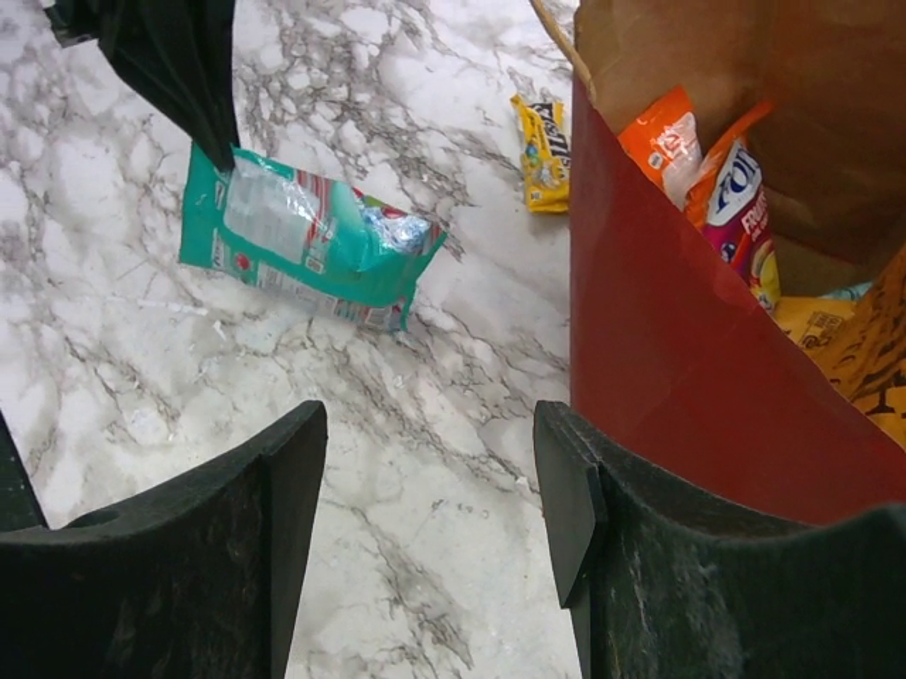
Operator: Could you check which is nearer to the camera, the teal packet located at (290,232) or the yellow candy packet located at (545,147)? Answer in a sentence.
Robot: The teal packet is closer.
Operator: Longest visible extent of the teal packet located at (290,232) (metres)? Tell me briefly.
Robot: 0.156 m end to end.
